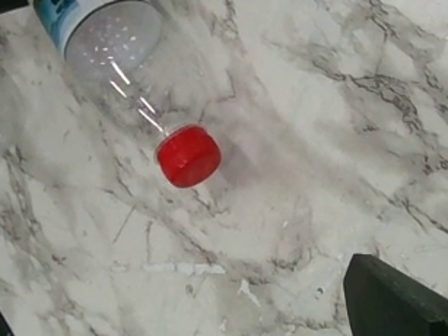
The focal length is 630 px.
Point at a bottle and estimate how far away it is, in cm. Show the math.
Pixel: (99, 16)
Opposite edges: (75, 83), (163, 32)
Size in the image = sqrt((163 - 75)^2 + (83 - 32)^2) = 102 px
Real size: about 6.1 cm
Distance from the camera = focal length * real size / size in the image = 630 * 6.1 / 102 = 37.7 cm
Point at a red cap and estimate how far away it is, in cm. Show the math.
Pixel: (190, 155)
Opposite edges: (163, 173), (214, 139)
Size in the image = sqrt((214 - 163)^2 + (173 - 139)^2) = 61 px
Real size: about 3.2 cm
Distance from the camera = focal length * real size / size in the image = 630 * 3.2 / 61 = 33.0 cm
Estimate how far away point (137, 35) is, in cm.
36.5
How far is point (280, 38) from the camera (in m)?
0.347
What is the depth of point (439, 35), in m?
0.295
